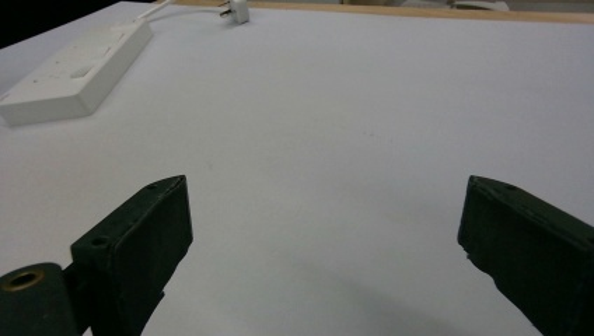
Query: Depth-wise, the spot at pixel (454, 94) or the spot at pixel (275, 217): which comes first?
A) the spot at pixel (454, 94)
B) the spot at pixel (275, 217)
Result: B
Query: Can you tell how far the spot at pixel (360, 181) is from the camera?
A) 0.189 m
B) 0.103 m
Result: A
Query: What's the camera depth reading for the spot at pixel (195, 160)?
A) 0.224 m
B) 0.467 m
Result: A
Query: How far is the spot at pixel (559, 167) from me, looking through this camera?
A) 0.177 m
B) 0.305 m
Result: A
